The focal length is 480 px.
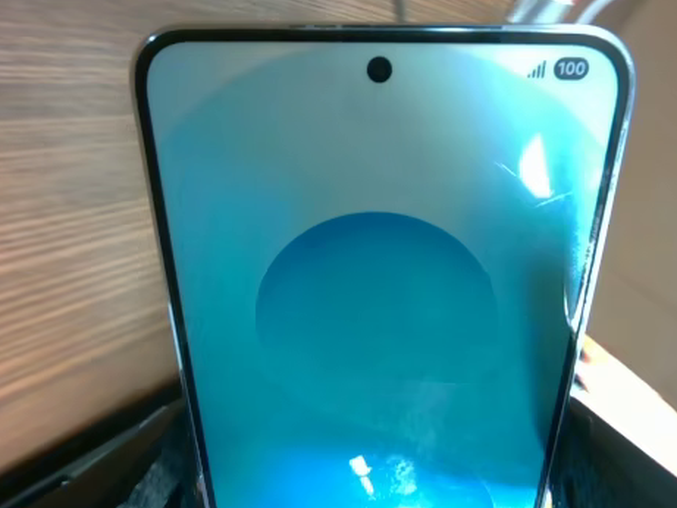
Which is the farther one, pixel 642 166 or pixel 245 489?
pixel 642 166

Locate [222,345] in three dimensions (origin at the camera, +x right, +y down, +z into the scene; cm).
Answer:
(-2.0, 1.6, 8.4)

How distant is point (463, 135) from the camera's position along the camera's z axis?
0.067 metres

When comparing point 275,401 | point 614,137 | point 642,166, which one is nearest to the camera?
point 614,137

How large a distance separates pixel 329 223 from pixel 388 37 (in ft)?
0.091

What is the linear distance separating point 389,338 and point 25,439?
12.86 inches

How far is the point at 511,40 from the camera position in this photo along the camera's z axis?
0.061 metres

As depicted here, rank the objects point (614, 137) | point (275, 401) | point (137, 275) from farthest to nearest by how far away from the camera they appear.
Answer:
1. point (137, 275)
2. point (275, 401)
3. point (614, 137)

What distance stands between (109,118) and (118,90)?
0.040 feet

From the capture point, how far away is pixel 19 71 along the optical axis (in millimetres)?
156

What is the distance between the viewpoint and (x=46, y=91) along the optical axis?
0.545 ft

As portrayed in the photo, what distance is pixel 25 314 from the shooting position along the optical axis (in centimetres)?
23.4

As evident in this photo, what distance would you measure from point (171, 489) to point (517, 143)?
3.28 inches

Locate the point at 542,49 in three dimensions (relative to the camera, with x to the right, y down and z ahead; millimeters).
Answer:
(27, -27, 61)

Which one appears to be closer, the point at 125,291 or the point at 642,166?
the point at 125,291

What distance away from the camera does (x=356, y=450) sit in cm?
9.1

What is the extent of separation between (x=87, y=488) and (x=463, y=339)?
0.193ft

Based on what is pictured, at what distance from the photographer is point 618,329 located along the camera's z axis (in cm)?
79.9

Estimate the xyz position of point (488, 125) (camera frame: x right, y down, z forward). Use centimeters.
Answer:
(2.1, -1.8, 6.6)

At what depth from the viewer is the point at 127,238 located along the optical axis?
0.246 metres

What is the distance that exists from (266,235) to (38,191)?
0.517 ft

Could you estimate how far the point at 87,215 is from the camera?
21.8 centimetres

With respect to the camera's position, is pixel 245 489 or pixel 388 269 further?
pixel 245 489
